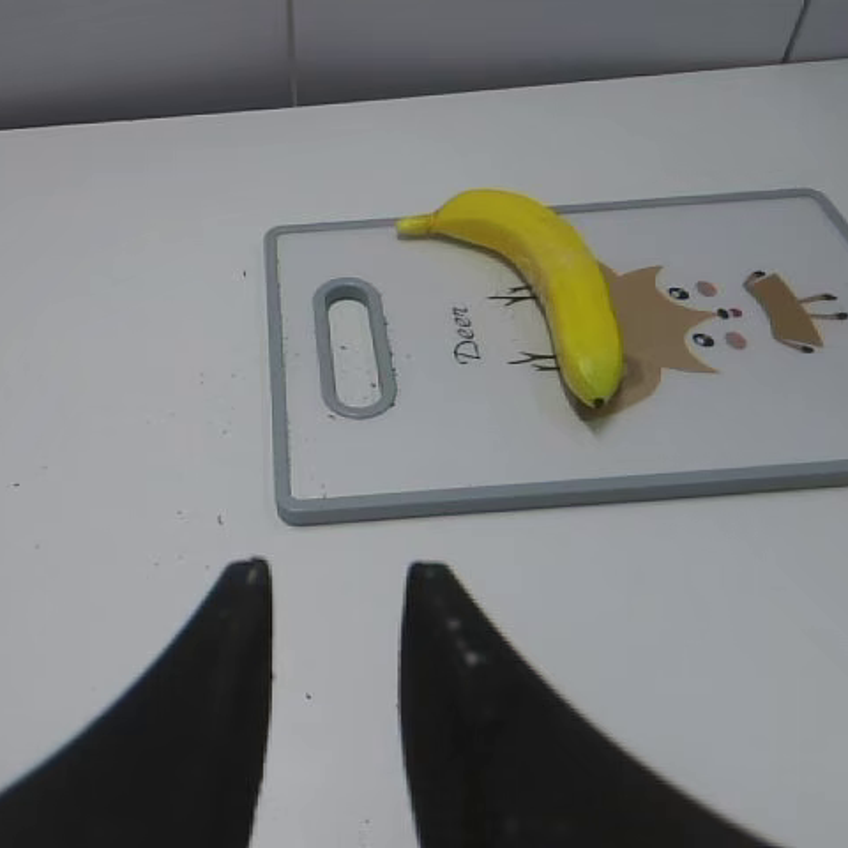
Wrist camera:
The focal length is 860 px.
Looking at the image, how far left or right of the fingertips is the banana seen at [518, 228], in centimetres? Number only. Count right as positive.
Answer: 10.9
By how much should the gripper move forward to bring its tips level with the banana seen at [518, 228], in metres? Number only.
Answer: 0.403
